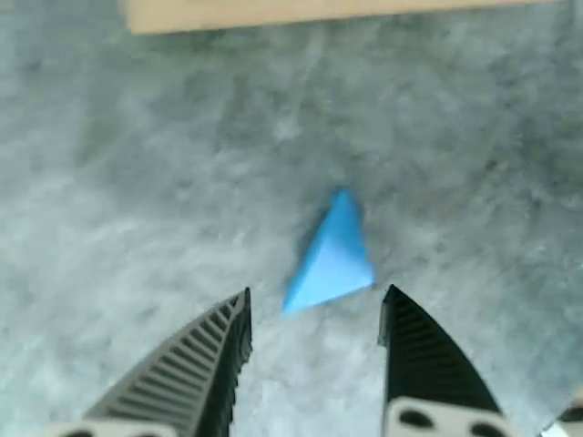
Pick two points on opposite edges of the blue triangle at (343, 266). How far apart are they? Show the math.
True size ≈ 2.7 cm
Edge pixels: (308, 248), (372, 281)
Apparent size = √((372 - 308)² + (281 - 248)²) = 72 px
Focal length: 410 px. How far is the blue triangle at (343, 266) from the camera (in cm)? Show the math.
Depth = focal length · true size / apparent size = 410 · 2.7 / 72 = 15.4 cm
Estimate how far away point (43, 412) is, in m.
0.17
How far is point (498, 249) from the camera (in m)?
0.15
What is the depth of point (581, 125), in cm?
13.7
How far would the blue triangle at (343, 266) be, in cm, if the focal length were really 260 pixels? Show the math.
Depth = focal length · true size / apparent size = 260 · 2.7 / 72 = 9.8 cm
